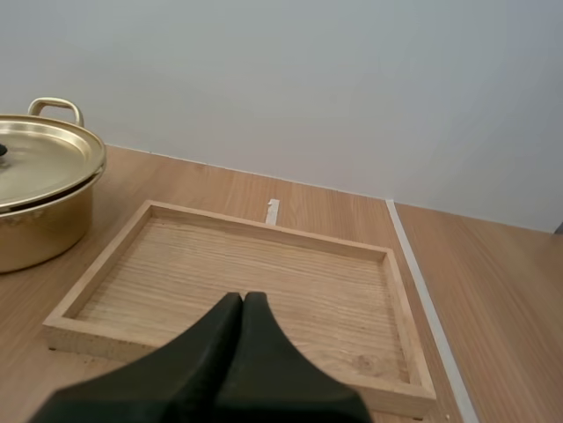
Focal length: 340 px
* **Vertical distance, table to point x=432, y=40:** 21.1 centimetres
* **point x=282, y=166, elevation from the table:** 1.9 centimetres
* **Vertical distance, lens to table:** 22.8 centimetres
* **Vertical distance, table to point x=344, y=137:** 7.8 centimetres
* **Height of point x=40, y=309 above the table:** 0.0 centimetres
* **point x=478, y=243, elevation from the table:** 0.0 centimetres
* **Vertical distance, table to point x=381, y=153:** 6.8 centimetres
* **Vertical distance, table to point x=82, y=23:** 15.2 centimetres
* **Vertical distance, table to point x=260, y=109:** 9.3 centimetres
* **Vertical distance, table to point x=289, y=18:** 20.2 centimetres
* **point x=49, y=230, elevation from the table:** 3.8 centimetres
